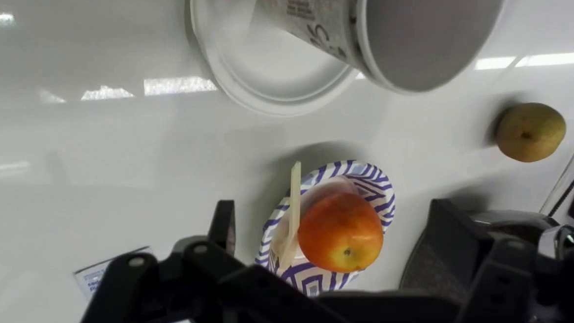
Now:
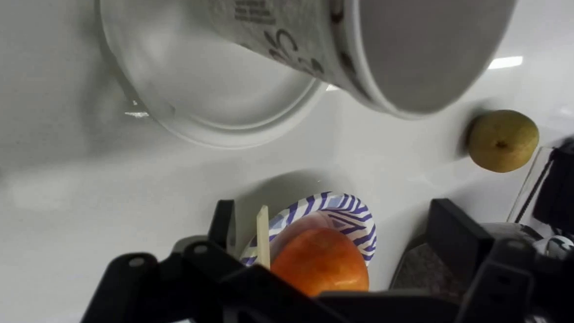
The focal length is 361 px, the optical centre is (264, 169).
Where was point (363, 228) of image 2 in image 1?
[383, 197]
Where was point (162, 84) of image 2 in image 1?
[229, 60]
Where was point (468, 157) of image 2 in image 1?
[495, 146]
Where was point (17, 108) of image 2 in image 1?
[129, 72]
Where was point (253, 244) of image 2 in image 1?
[287, 195]
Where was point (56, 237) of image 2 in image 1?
[143, 170]
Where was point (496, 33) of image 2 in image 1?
[483, 33]
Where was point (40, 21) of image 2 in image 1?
[149, 10]
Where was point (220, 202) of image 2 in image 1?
on the gripper
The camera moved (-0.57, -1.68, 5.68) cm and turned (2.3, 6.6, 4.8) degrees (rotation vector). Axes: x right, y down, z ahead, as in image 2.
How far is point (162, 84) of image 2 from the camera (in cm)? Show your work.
In image 1: (229, 60)
Lens distortion: small
With the camera's turn undone = (229, 60) rotated by (-2.3, -6.6, -4.8) degrees = (178, 79)
Shift in x = 178 - 162 = 16 px
Pixels from centre = 178 - 264 = -86 px
Depth = (focal length * move right - pixels from centre * move ahead) / shift = (361 * (-0.57) - (-86) * 5.68) / 16 = (-205.77 - (-488.48)) / 16 = 282.71 / 16 = 17.7 cm
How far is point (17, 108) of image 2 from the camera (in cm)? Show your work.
In image 1: (129, 72)
Lens distortion: small
With the camera's turn undone = (129, 72) rotated by (-2.3, -6.6, -4.8) degrees = (73, 97)
Shift in x = 73 - 17 = 56 px
Pixels from centre = 73 - 264 = -191 px
Depth = (focal length * move right - pixels from centre * move ahead) / shift = (361 * (-0.57) - (-191) * 5.68) / 56 = (-205.77 - (-1084.88)) / 56 = 879.11 / 56 = 15.7 cm
